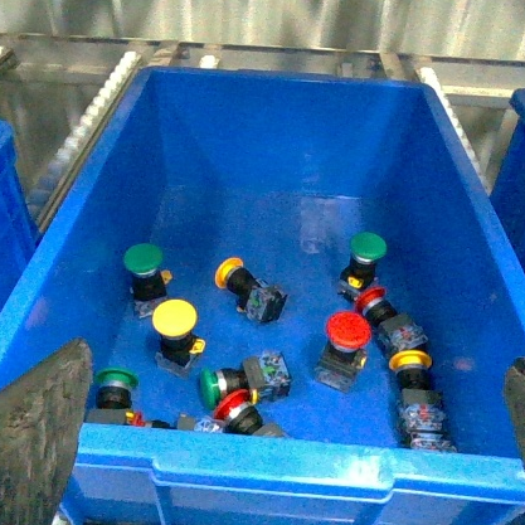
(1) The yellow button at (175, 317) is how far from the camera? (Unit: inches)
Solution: 17.6
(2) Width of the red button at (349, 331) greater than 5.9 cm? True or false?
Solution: False.
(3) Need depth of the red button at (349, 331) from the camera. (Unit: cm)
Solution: 44.0
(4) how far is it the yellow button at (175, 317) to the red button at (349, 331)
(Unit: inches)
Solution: 6.0
